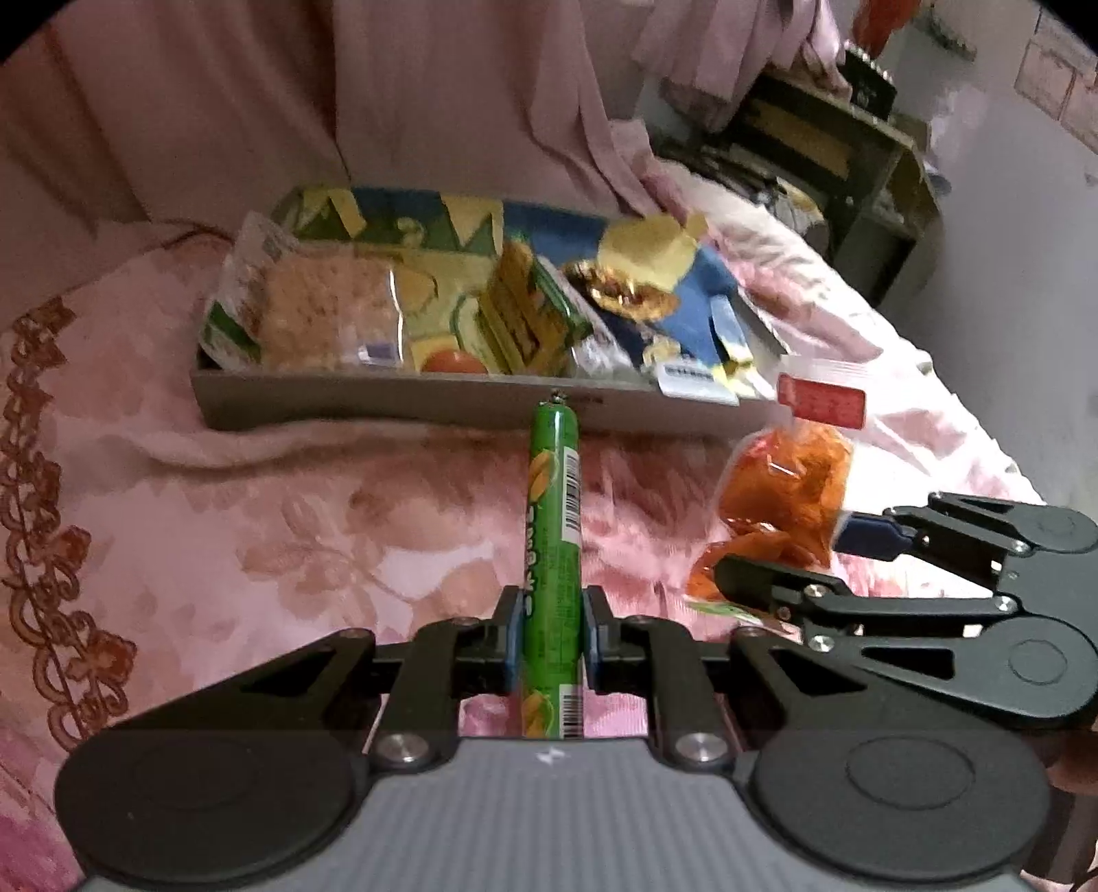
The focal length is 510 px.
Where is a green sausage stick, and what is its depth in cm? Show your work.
Pixel: (553, 522)
Edges: (525, 567), (581, 566)
Span in pixels = √((581 − 525)² + (567 − 566)²) = 56 px
Real span ≈ 1.6 cm
Depth = focal length × real span ÷ span in pixels = 510 × 1.6 ÷ 56 = 14.6 cm
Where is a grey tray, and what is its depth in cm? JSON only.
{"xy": [412, 405], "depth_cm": 22.5}
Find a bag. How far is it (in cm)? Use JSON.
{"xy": [783, 495], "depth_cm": 18.4}
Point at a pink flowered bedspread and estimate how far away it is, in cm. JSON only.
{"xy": [275, 536], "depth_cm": 18.5}
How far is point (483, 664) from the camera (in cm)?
9.5
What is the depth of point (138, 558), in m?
0.152
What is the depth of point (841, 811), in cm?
4.1
